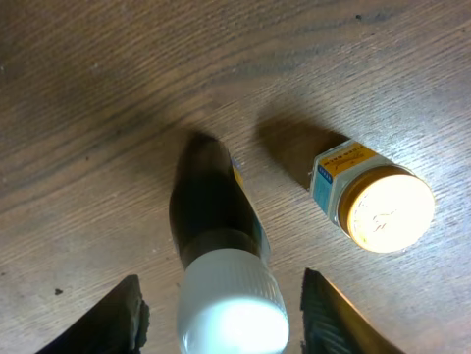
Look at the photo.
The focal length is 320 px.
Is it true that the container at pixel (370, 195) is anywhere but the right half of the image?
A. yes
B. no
B
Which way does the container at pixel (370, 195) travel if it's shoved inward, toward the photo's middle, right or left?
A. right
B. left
B
